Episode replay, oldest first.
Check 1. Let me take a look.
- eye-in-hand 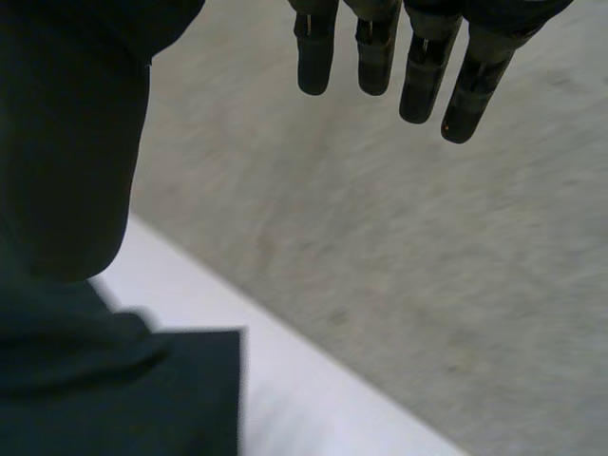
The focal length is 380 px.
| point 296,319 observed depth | 700 millimetres |
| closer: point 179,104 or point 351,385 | Point 351,385 |
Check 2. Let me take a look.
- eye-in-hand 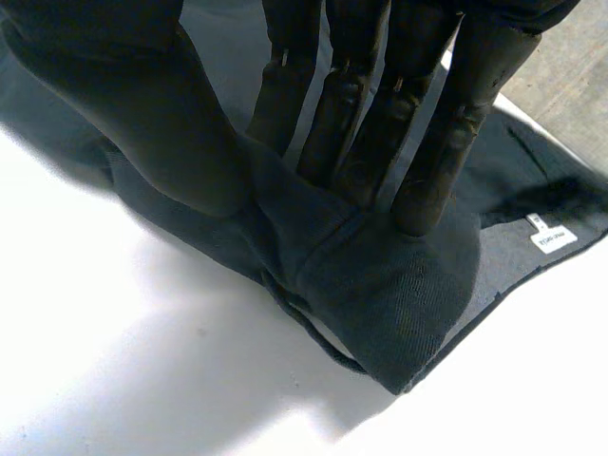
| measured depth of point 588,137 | 623 millimetres |
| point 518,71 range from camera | 686 millimetres |
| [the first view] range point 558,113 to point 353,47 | 336 millimetres |
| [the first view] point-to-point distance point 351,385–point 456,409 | 179 millimetres |
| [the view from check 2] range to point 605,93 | 600 millimetres |
